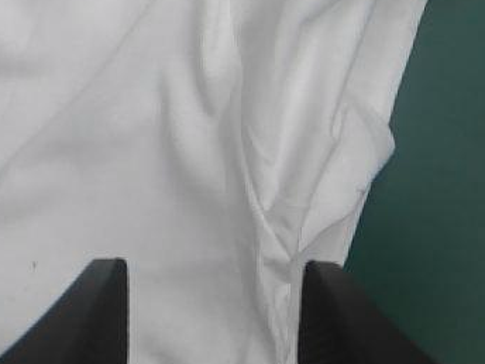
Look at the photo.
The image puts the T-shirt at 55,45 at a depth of 305 millimeters.
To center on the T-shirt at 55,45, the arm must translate left.
